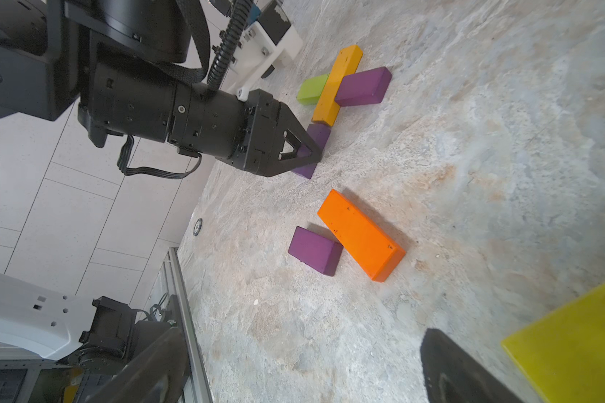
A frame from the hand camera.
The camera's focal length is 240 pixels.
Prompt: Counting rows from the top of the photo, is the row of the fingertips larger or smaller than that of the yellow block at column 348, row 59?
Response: Larger.

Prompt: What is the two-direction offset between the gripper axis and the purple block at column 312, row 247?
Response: Right: 0.7 cm; down: 5.7 cm.

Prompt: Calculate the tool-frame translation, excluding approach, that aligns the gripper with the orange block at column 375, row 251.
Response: Right: 5.3 cm; down: 2.6 cm.

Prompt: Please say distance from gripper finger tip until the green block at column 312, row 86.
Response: 31.5 cm.

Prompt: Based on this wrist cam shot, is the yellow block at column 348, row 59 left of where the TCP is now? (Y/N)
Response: N.

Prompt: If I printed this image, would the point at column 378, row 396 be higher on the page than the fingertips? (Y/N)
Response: N.

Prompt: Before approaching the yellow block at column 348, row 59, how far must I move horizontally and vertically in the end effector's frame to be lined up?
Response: Right: 5.2 cm; up: 9.8 cm.

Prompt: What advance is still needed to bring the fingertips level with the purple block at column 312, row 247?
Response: 13.0 cm.

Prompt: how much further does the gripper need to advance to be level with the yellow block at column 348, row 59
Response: 26.7 cm.

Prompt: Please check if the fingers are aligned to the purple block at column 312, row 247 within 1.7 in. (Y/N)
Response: N.

